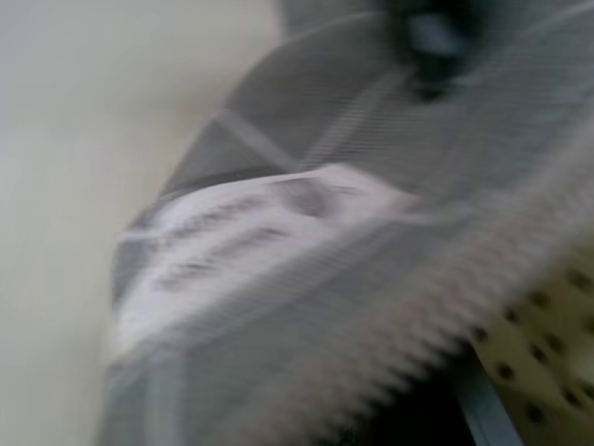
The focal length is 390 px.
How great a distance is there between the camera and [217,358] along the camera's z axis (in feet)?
0.17

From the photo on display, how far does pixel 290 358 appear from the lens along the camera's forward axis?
0.05 meters

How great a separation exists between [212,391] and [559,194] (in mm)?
51

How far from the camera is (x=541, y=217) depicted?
65 millimetres

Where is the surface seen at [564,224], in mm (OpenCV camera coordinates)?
(47, 0, 68)

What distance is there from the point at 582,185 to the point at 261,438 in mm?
51

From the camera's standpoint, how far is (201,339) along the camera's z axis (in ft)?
0.17

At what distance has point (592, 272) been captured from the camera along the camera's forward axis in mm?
63

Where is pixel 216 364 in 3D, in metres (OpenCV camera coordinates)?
(-0.011, 0.018, 0.050)

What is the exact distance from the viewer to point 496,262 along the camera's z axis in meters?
0.07

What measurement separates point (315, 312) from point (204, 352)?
0.02 meters

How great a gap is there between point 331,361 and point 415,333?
1.5 cm

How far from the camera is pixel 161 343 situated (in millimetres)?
53

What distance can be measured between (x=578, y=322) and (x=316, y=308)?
0.04 meters

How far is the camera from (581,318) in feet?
0.21

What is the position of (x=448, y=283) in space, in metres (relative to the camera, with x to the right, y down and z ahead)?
(0.025, 0.010, 0.065)

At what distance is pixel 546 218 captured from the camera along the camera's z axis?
64mm
